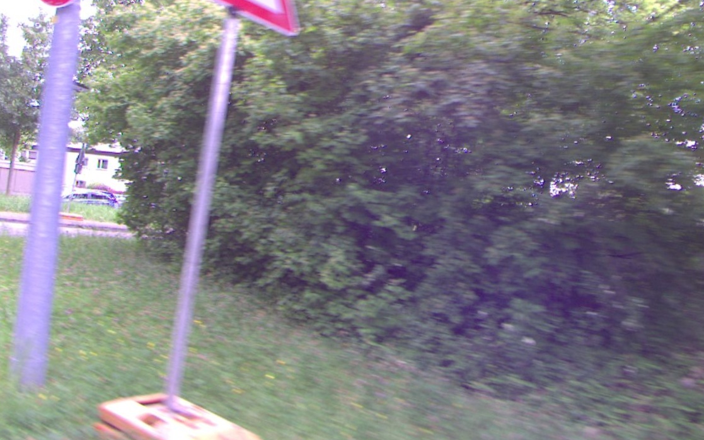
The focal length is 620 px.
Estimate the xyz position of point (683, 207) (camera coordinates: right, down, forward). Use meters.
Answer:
(2.77, -0.10, 4.85)

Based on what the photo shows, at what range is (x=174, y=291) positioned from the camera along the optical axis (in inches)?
299

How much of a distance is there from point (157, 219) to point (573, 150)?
25.7 ft

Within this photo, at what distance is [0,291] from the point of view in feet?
23.3

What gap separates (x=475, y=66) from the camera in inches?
216

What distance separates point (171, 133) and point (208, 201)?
104 cm

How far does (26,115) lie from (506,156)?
24.5 m

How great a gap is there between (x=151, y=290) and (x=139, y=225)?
14.1ft

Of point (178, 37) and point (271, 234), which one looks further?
point (178, 37)

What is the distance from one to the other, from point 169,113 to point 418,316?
4.67 m

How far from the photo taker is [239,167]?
8.94m

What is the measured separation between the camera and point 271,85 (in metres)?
6.59

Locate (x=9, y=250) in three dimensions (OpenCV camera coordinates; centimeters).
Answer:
(-493, 44, 1005)

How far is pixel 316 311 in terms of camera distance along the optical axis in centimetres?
750

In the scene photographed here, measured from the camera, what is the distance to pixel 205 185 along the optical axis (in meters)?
8.18

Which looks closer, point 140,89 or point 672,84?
point 672,84

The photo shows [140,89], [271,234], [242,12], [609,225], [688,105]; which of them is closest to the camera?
[242,12]

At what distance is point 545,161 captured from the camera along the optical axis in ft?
17.2

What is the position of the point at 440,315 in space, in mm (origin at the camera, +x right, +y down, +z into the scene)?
(820, 841, 5641)

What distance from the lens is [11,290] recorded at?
686 centimetres

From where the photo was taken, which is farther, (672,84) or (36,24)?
(36,24)

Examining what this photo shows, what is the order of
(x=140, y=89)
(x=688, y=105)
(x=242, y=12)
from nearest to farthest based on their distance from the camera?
(x=242, y=12) → (x=688, y=105) → (x=140, y=89)

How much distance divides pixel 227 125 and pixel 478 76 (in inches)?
169
